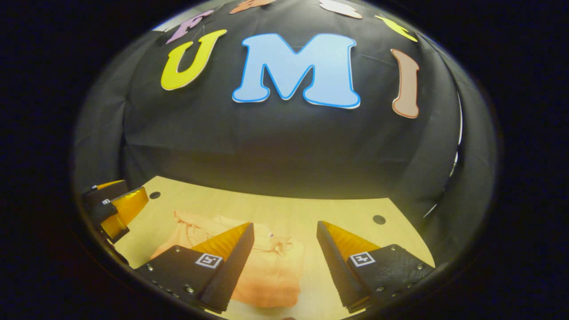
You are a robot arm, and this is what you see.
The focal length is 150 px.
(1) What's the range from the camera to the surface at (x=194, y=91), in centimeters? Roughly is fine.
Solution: approximately 34 centimeters
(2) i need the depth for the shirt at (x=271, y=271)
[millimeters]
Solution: approximately 216 millimeters
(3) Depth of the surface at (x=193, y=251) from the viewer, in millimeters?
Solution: approximately 63 millimeters
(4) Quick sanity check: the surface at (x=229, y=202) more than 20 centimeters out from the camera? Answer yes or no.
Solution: yes
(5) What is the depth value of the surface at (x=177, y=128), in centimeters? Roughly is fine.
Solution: approximately 39 centimeters
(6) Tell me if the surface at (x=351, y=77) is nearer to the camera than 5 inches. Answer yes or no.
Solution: no
